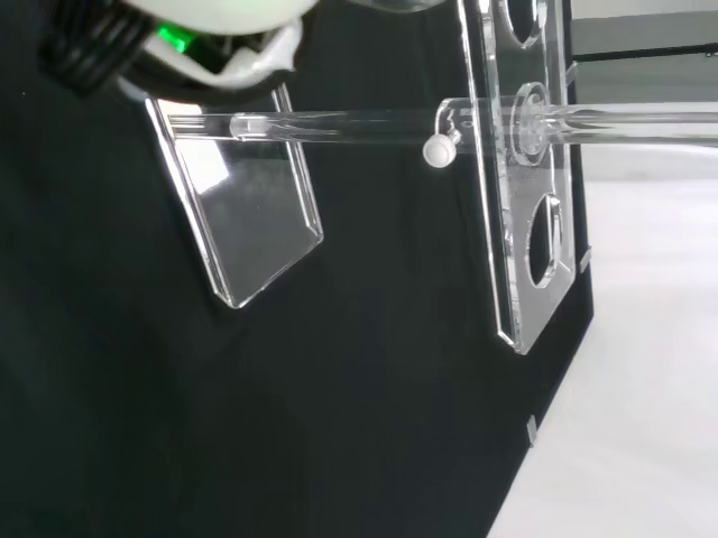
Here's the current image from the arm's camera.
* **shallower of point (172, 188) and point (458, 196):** Point (172, 188)
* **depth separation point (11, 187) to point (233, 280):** 4.4 in
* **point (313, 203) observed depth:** 18.0 in
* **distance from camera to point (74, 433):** 13.1 in
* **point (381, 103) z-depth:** 20.2 in
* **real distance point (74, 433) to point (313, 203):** 8.0 in
